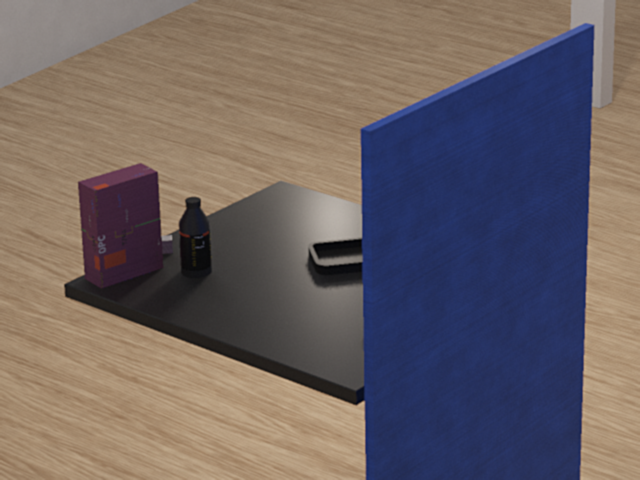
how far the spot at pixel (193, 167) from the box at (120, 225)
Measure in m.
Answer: 2.66 m
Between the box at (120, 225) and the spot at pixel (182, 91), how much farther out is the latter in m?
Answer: 3.27 m
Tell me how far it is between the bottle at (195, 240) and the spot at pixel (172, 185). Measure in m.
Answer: 2.52 m
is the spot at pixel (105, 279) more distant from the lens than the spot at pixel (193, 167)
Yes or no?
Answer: no
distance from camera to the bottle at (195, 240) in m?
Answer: 4.20 m
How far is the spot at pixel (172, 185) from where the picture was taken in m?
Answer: 6.70 m
